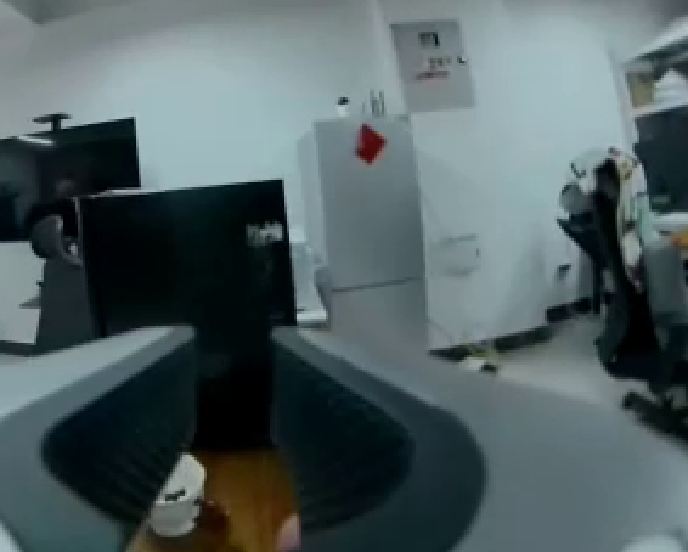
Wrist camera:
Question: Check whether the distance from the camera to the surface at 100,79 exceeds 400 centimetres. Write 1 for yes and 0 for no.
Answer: 0

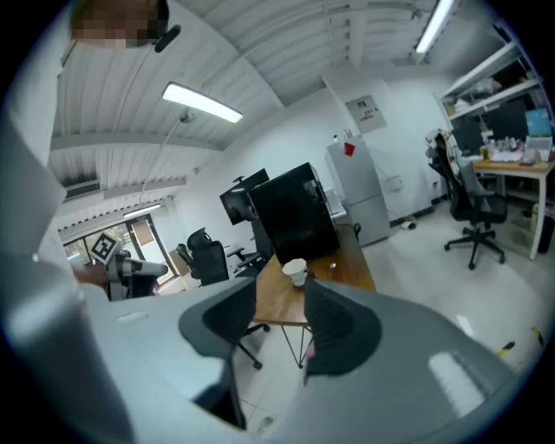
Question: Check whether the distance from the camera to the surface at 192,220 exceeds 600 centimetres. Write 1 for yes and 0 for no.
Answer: 0

